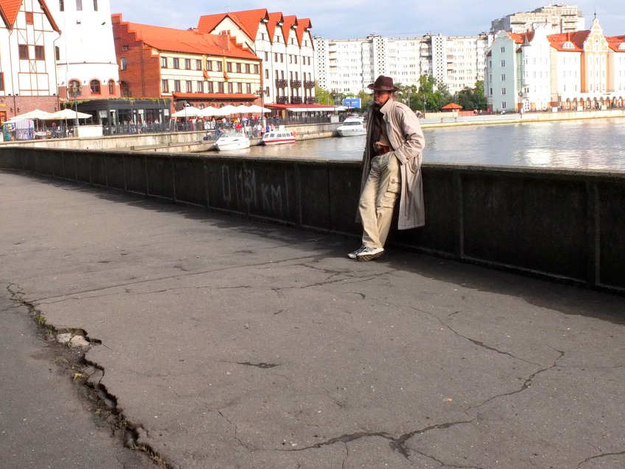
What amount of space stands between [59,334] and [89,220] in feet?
24.4

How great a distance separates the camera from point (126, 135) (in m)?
64.2

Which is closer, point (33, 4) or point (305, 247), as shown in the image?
point (305, 247)

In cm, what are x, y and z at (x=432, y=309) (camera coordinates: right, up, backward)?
(93, -59, -645)

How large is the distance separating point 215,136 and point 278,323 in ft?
227

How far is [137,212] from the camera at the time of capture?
46.3ft

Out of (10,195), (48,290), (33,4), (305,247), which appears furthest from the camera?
(33,4)

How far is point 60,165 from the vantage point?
78.3 feet

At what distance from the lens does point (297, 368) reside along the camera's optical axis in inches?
199

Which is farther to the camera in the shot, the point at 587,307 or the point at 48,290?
the point at 48,290

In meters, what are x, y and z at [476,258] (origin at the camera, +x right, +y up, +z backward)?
(1.61, -0.23, -8.13)

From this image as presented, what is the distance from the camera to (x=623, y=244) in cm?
668

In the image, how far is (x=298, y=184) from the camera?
11074 millimetres

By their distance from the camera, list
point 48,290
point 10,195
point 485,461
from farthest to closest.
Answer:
point 10,195 > point 48,290 > point 485,461

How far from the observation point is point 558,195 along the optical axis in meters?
7.23

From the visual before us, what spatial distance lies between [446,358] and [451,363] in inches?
3.8

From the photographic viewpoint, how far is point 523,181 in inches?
299

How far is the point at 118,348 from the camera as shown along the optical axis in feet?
18.4

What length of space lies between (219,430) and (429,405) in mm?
1118

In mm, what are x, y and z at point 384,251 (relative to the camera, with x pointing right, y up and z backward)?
(769, -185, -8877)

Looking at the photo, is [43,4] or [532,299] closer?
[532,299]

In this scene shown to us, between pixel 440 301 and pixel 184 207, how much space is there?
872cm

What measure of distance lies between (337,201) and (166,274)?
2.77m
